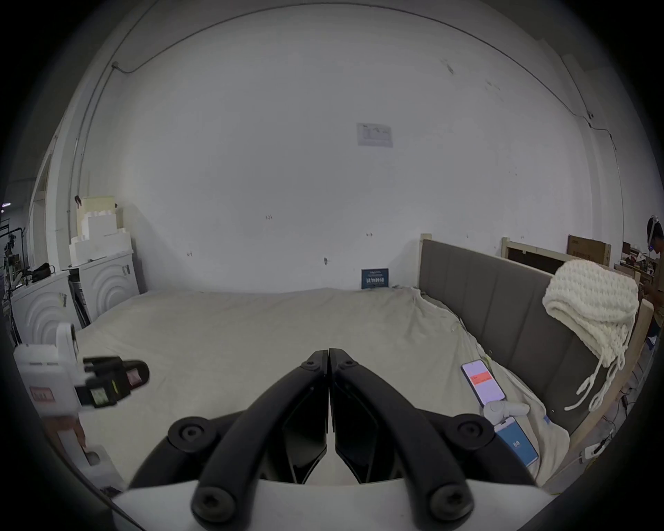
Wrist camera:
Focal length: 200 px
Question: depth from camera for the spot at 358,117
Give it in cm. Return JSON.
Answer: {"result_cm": 100.3}

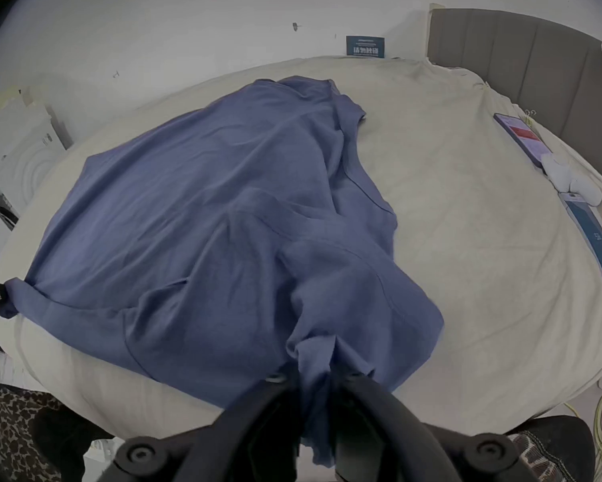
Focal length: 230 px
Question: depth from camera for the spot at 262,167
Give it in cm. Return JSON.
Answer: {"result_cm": 22.3}

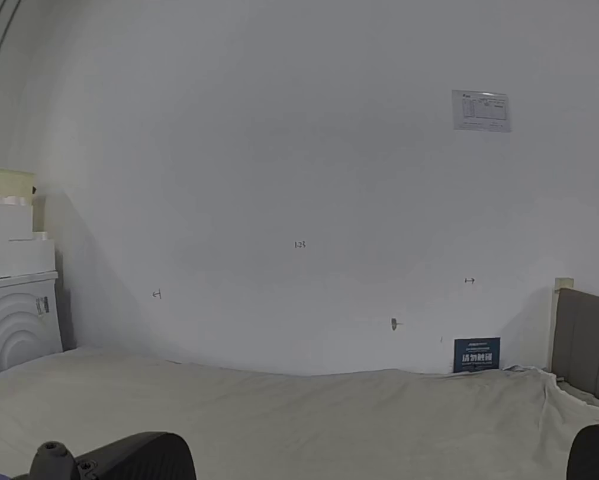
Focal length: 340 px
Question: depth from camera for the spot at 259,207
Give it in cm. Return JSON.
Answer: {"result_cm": 126.3}

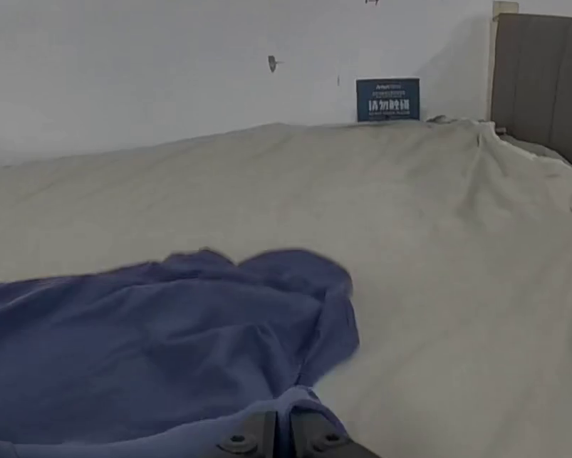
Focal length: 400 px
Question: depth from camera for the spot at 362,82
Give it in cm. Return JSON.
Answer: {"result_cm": 104.3}

